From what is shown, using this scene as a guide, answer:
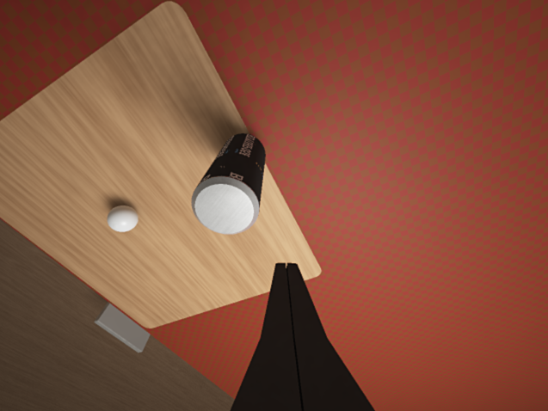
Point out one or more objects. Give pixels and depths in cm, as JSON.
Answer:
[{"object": "ball", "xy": [122, 218], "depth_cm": 30.8}, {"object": "can", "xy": [231, 187], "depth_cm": 16.7}]

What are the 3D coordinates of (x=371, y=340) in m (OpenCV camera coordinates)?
(0.214, 0.297, 0.508)

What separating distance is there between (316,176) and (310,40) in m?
0.15

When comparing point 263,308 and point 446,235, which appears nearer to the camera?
point 446,235

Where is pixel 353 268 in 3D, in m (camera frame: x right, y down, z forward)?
(0.136, 0.109, 0.395)

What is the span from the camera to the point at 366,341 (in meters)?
0.51

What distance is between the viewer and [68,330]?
1.80 m

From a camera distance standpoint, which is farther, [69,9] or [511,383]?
[511,383]

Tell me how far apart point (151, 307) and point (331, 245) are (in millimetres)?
371

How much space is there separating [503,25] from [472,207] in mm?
216

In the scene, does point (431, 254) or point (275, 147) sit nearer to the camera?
point (275, 147)

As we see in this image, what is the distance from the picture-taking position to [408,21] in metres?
0.22

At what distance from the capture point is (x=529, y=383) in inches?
23.88

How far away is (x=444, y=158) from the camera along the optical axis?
0.29m

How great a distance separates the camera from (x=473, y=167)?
0.981ft

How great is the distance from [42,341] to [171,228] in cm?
256.5

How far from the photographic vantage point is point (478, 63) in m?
0.24

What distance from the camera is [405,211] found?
0.33 metres
